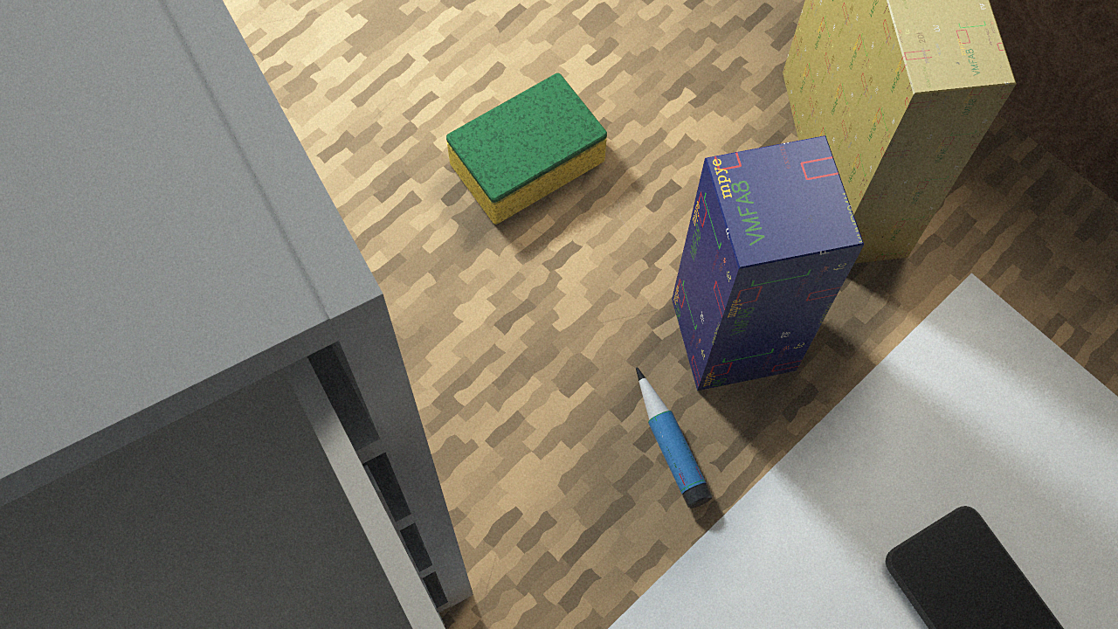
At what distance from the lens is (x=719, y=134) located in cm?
90.8

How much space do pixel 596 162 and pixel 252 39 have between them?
0.940ft

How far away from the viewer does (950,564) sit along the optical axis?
77.2 cm

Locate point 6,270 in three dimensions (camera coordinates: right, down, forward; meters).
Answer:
(-0.157, -0.013, 0.345)

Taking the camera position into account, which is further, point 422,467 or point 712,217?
point 712,217

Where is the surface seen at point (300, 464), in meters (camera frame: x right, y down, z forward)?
(-0.093, 0.054, 0.436)

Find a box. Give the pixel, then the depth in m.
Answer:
(897, 103), 0.690 m

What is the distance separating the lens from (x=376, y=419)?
424 millimetres

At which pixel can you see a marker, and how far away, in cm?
(674, 447), 79.3 cm

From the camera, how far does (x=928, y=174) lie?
75.3 cm

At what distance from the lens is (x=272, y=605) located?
416mm

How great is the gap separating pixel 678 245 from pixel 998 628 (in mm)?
330

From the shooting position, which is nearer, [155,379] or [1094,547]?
[155,379]

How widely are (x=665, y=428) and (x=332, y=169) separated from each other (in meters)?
0.31

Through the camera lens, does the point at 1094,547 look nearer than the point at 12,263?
No

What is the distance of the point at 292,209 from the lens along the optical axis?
35.3 cm

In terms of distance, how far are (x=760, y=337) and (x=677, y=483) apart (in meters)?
0.11

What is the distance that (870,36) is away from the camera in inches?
28.45

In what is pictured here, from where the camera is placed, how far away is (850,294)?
2.810 feet
